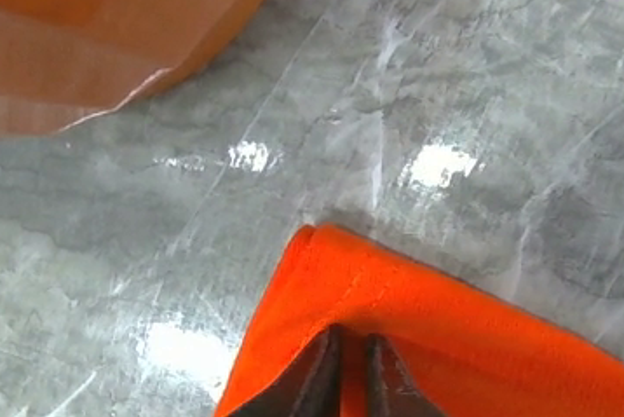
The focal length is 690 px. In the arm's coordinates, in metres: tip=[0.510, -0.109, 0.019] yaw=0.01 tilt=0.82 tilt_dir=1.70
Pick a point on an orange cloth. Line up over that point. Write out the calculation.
Orange cloth: at (534, 393)
Spot straight below the gripper: (357, 344)
Offset right in the image ≈ 0.039 m
Offset up in the image ≈ -0.008 m
Image right, in the arm's axes = (cos(yaw), sin(yaw)) = (cos(0.01), sin(0.01)) = (1.000, 0.010)
Image up, in the arm's axes = (-sin(yaw), cos(yaw)) = (-0.010, 1.000)
Move = offset right × image right + offset up × image up = 0.039 × (1.000, 0.010) + (-0.008) × (-0.010, 1.000) = (0.039, -0.008) m
New position = tip + move = (0.510, -0.109) + (0.039, -0.008) = (0.549, -0.117) m
Length of the move = √(0.039² + (-0.008)²) = 0.040 m
Lined up to begin with (within 0.02 m)? 0.040 ≥ 0.02, so no
